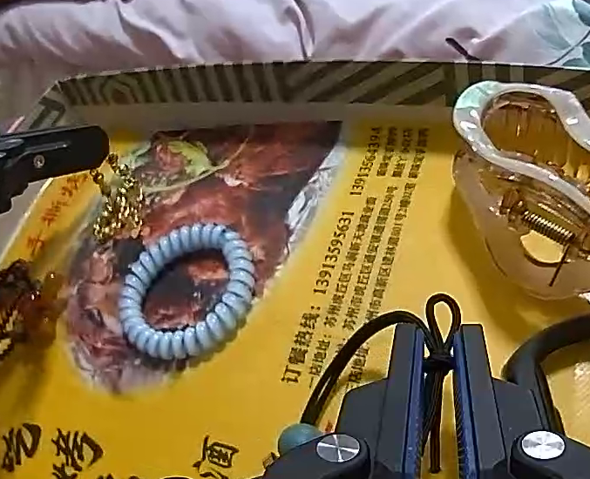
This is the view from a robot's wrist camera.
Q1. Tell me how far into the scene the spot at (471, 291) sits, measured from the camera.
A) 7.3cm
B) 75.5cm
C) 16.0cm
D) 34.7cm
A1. C) 16.0cm

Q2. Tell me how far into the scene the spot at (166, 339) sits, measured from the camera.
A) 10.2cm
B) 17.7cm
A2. B) 17.7cm

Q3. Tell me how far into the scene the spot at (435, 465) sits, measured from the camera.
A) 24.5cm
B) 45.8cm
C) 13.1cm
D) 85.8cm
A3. C) 13.1cm

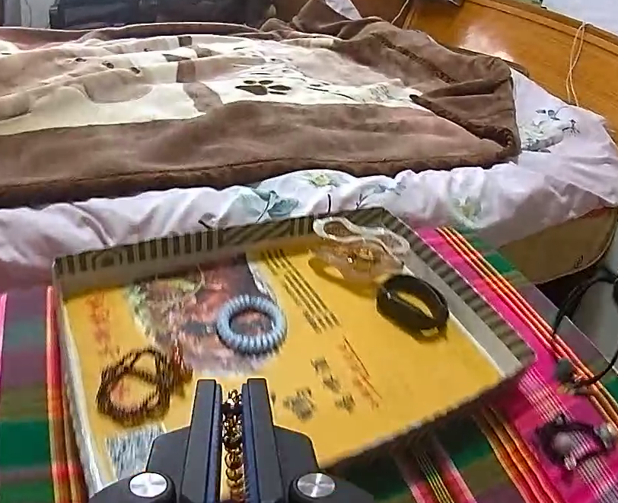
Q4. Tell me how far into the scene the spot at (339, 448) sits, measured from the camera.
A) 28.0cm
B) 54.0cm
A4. A) 28.0cm

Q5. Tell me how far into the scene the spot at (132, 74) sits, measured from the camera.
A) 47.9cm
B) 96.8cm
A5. B) 96.8cm

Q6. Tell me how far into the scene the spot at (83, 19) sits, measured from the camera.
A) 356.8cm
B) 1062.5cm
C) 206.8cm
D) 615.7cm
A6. C) 206.8cm

